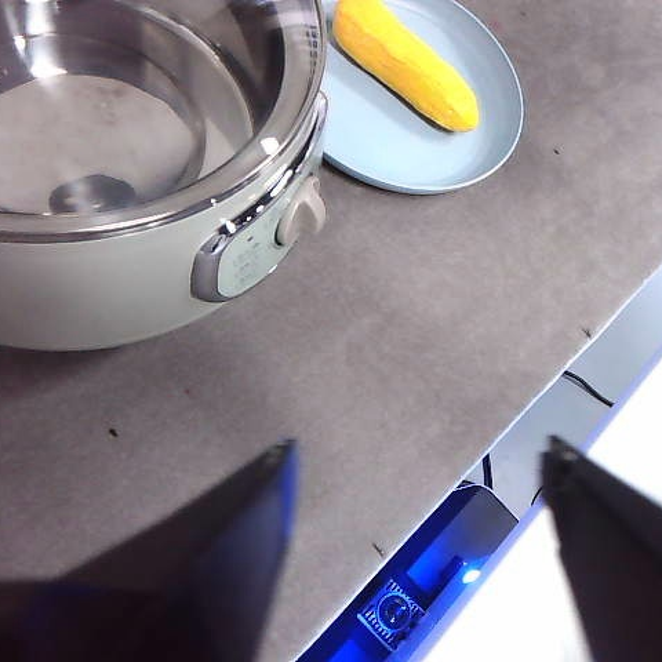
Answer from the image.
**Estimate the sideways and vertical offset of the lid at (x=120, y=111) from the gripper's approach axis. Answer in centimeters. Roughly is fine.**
It's 18 centimeters to the left and 6 centimeters up in the gripper's frame.

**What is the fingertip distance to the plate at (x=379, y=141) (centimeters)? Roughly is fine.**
36 centimeters.

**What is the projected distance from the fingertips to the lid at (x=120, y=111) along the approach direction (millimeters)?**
That'd be 281 millimeters.

